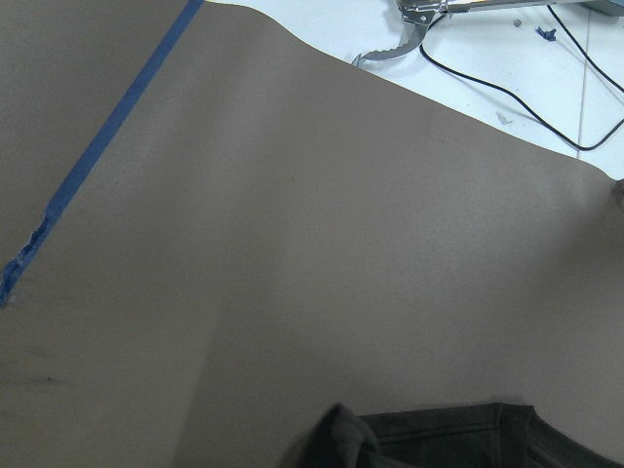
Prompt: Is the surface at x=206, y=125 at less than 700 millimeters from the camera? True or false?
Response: true

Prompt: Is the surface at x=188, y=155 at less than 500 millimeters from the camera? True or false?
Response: true

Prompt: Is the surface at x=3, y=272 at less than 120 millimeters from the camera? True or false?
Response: false

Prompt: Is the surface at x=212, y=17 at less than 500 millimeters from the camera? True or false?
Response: true

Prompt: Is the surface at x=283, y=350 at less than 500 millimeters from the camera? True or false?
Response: true

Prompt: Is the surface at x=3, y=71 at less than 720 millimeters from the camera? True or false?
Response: true

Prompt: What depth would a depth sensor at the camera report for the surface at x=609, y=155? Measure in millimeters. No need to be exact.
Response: 528 millimeters

